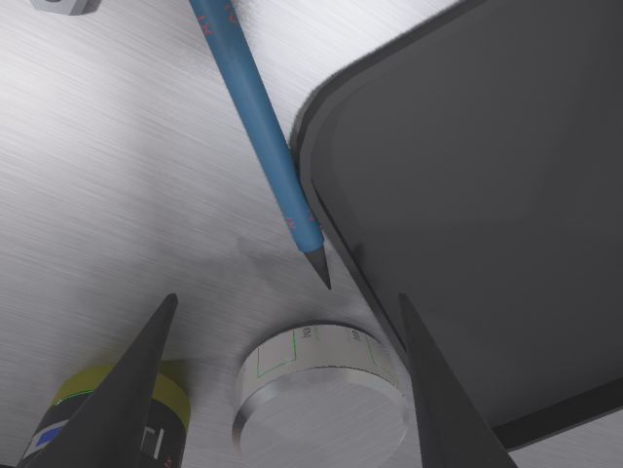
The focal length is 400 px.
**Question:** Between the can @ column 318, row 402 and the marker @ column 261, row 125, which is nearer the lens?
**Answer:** The marker

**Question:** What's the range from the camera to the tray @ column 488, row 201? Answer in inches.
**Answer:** 6.7 inches

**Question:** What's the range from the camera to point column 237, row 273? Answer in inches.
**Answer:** 7.1 inches

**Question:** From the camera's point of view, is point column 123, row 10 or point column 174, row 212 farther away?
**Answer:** Point column 174, row 212

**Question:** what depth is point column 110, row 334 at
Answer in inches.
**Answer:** 7.5 inches

